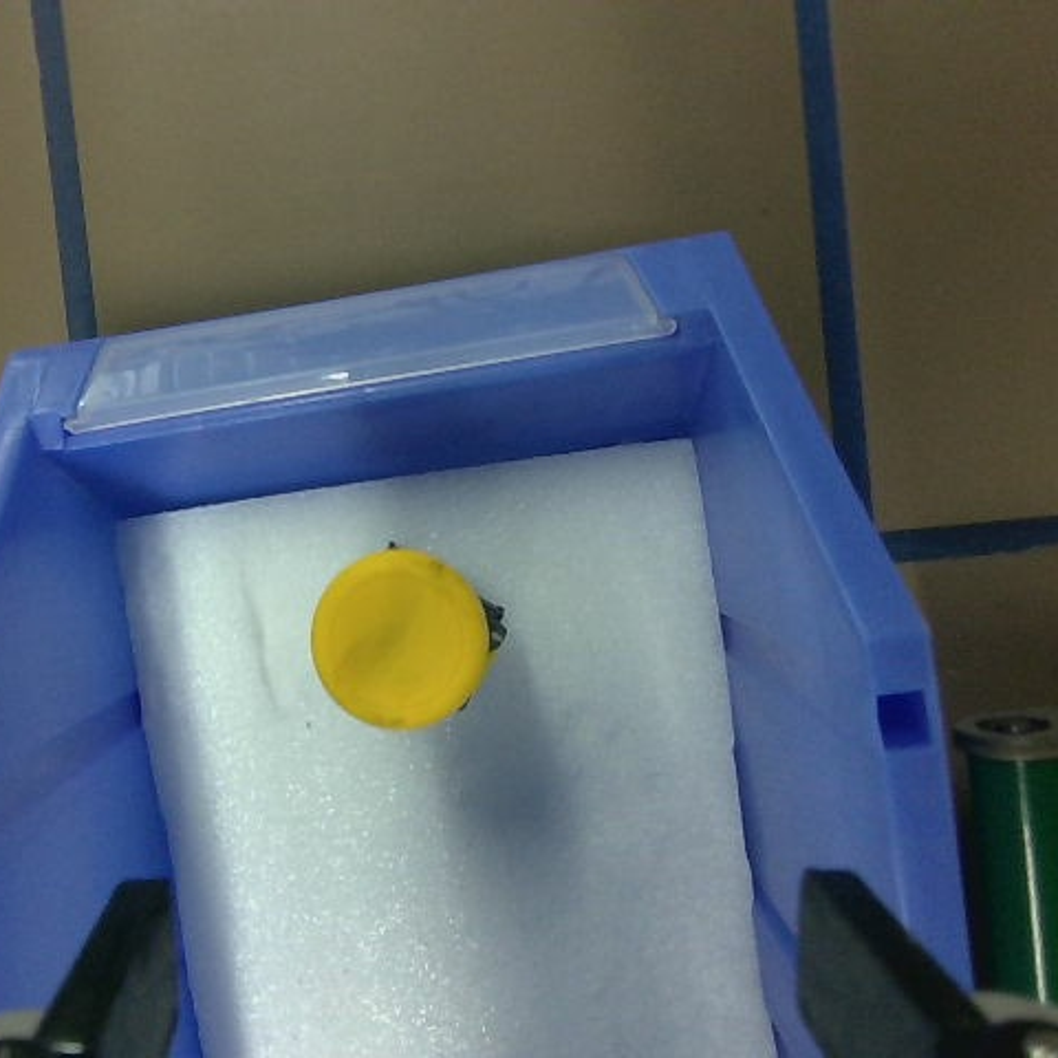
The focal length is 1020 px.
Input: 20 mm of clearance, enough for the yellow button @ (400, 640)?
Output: No
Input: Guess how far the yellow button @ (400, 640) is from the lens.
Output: 217 mm
